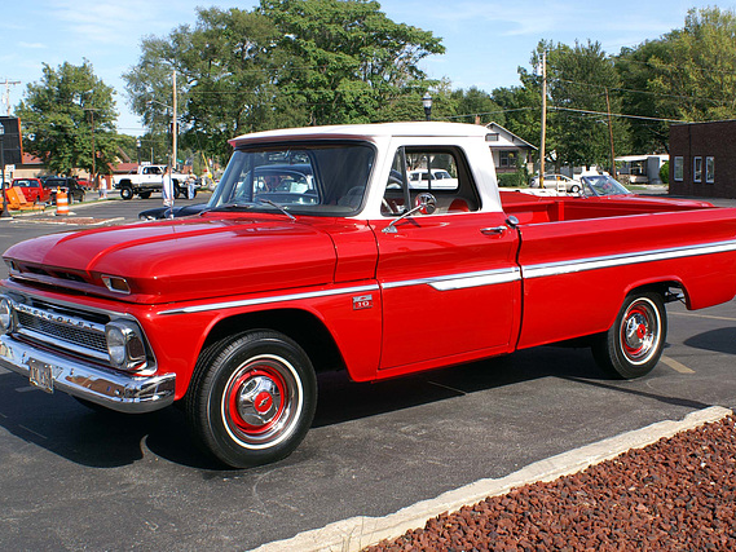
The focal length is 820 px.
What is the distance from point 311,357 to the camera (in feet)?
17.1

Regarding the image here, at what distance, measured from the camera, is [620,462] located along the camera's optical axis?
4431 mm

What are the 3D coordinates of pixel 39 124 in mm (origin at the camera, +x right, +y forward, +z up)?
(-29713, 73914, 13687)

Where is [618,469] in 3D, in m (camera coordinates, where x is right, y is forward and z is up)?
(1.32, 4.32, -1.02)

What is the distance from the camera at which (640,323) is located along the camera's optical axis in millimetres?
6763

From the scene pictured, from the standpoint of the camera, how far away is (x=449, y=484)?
4399 millimetres

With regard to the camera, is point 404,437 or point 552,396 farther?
point 552,396

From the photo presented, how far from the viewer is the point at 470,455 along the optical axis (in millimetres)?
4864

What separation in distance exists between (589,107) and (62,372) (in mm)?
79464

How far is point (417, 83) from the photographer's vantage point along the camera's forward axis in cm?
6669

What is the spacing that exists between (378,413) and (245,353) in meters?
1.66

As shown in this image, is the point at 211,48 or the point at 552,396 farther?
the point at 211,48

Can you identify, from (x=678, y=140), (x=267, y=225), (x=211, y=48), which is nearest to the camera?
(x=267, y=225)

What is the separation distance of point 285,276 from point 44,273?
4.97ft

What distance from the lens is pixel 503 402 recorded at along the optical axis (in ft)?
19.9

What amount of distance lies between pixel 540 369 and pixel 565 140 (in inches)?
2951

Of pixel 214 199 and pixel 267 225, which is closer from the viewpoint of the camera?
pixel 267 225

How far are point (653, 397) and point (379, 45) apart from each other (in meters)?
65.0

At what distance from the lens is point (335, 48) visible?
68435mm

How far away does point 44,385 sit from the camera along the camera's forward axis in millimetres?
4647

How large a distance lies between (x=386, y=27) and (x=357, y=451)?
6499 cm

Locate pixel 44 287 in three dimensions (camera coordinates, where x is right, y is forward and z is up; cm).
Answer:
(-195, 493, -7)

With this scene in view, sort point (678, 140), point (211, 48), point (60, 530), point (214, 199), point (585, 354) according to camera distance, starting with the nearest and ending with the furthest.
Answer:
point (60, 530) → point (214, 199) → point (585, 354) → point (678, 140) → point (211, 48)
